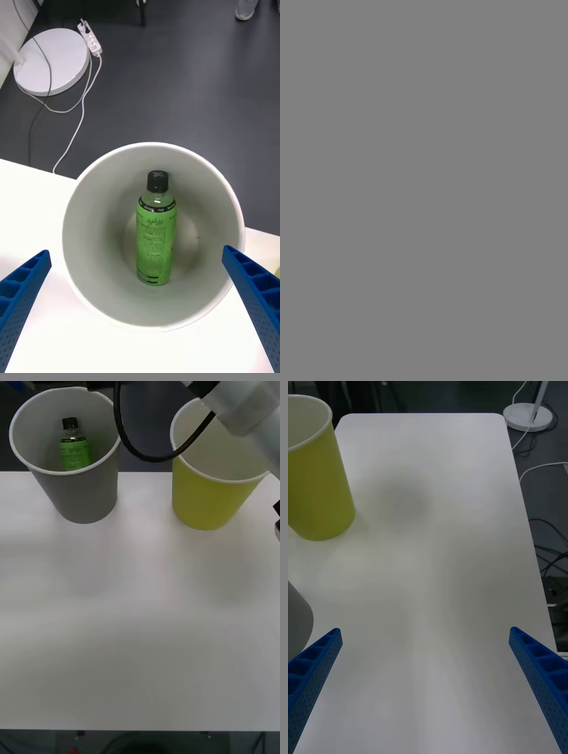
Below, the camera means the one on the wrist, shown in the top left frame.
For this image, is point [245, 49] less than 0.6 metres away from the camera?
No.
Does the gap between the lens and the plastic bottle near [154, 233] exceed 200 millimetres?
Yes.
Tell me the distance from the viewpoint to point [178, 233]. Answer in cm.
~46.4 centimetres.
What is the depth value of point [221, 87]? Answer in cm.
~137.4 centimetres.
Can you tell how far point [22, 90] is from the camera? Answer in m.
~1.609 metres.
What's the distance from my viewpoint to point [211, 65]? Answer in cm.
~143.7 centimetres.
